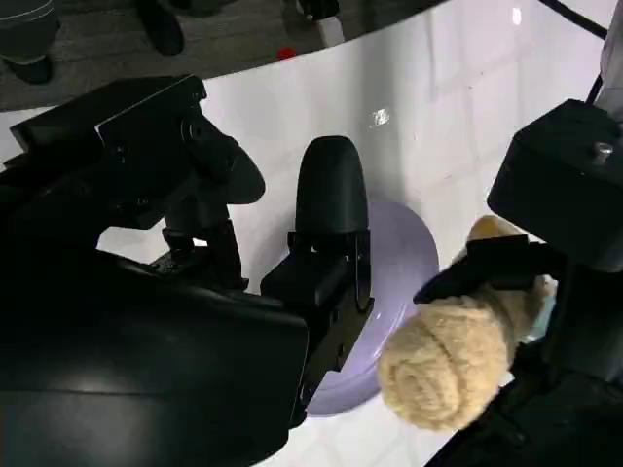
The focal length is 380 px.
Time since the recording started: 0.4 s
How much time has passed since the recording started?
0.4 s have passed since the recording started.
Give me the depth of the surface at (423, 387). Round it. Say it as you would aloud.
sixteen centimetres
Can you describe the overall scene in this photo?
Black robot gripper parts fill much of the view above a glossy white tabletop. A round purple plate sits on the table, and a fluffy tan cloth bundle is at the right. A dark floor and part of someone's feet show near the top.
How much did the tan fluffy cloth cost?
The photo can't show what the cloth cost, so I can't tell.
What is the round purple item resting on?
A white tabletop
